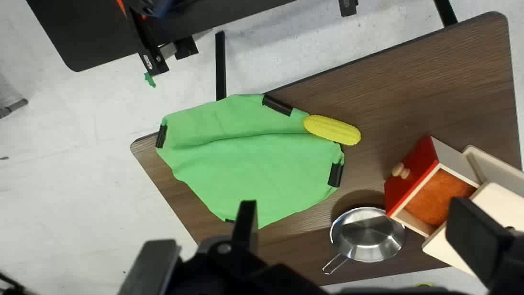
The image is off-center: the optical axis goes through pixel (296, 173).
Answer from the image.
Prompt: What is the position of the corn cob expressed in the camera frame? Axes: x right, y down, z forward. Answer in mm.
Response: 58, -67, 553

